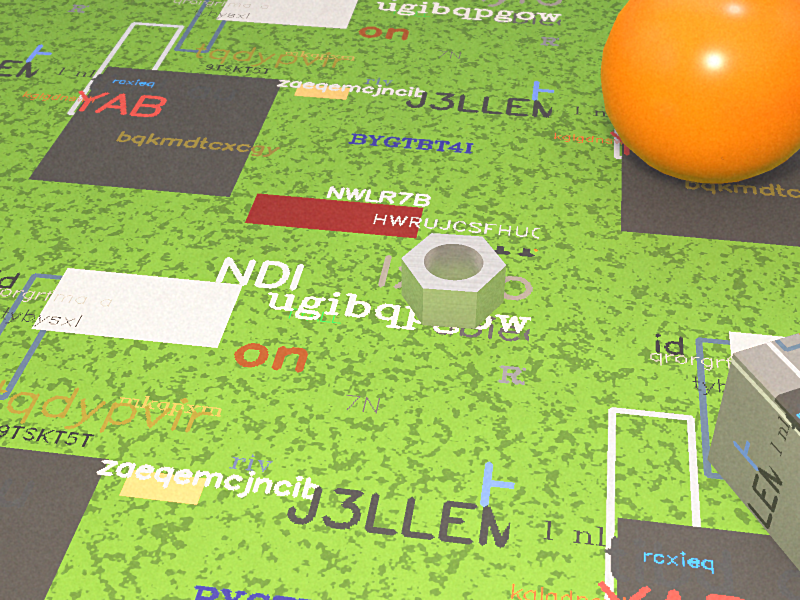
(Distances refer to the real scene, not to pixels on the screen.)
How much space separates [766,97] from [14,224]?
0.760ft

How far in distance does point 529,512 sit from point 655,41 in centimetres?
15.3

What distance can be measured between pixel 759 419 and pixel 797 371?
14mm

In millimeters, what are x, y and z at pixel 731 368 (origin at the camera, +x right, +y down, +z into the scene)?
(76, 16, 272)

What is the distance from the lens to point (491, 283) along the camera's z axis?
32.8 cm

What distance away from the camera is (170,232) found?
36.6 cm

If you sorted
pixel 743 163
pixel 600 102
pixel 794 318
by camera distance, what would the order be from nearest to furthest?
1. pixel 794 318
2. pixel 743 163
3. pixel 600 102

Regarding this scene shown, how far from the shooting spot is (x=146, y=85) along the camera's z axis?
0.44m

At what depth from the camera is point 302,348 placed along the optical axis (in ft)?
1.07

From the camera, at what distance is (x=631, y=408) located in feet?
1.01

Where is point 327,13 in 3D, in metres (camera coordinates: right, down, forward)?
(-0.030, -0.117, 0.483)

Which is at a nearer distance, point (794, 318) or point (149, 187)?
point (794, 318)

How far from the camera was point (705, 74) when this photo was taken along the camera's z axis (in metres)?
0.34

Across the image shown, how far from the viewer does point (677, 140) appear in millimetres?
356

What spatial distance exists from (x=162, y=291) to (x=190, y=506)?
0.274ft

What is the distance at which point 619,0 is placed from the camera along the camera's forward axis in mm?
492
